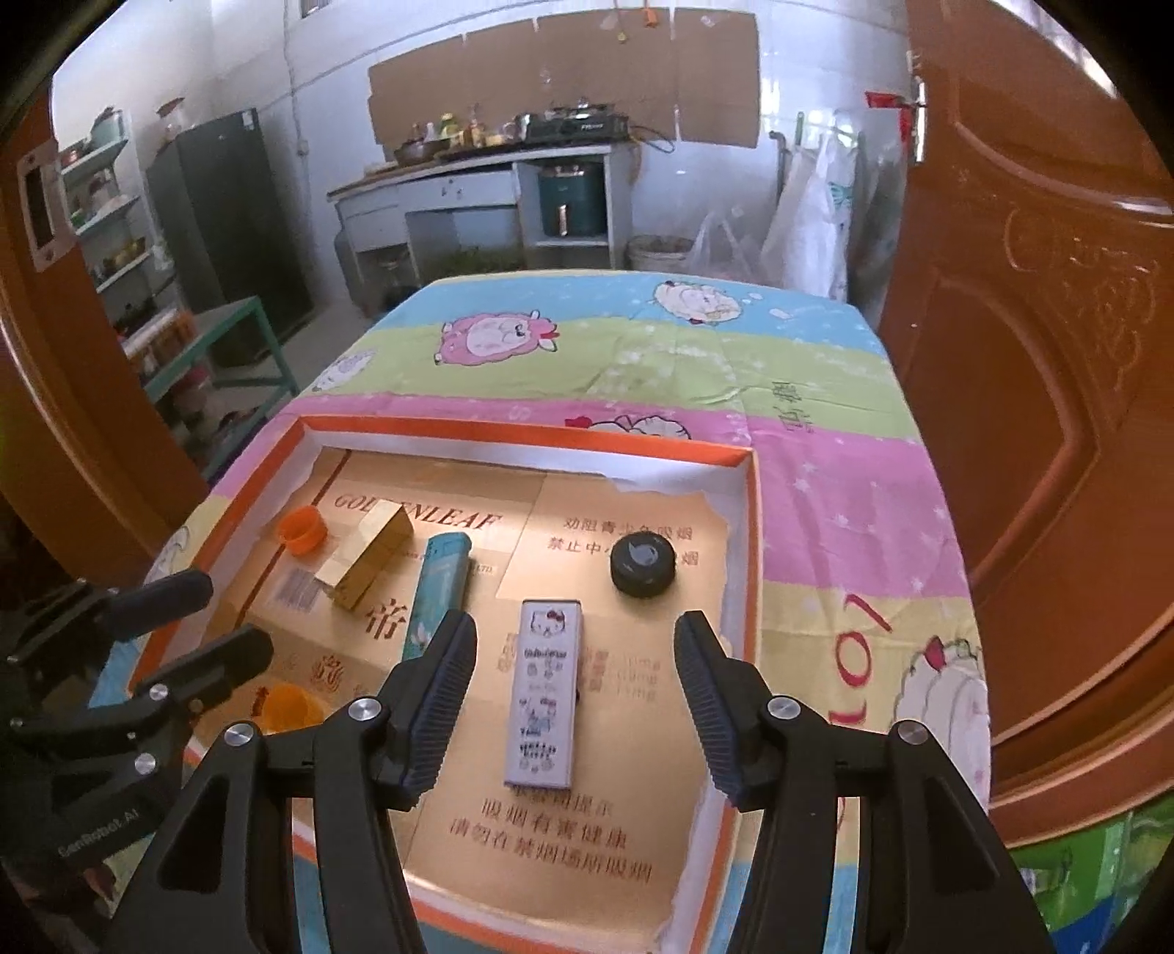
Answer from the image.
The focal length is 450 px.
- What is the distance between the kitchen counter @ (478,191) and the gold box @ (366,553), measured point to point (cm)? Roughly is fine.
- ~161 centimetres.
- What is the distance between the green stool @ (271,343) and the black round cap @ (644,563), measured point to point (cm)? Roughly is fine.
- ~166 centimetres.
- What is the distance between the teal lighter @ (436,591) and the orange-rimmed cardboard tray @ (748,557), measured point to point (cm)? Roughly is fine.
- ~14 centimetres.
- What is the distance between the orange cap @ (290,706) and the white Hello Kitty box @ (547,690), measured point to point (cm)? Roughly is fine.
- ~12 centimetres.
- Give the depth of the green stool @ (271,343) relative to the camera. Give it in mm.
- ~1269 millimetres.
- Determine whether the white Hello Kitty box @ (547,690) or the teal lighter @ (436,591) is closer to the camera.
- The white Hello Kitty box.
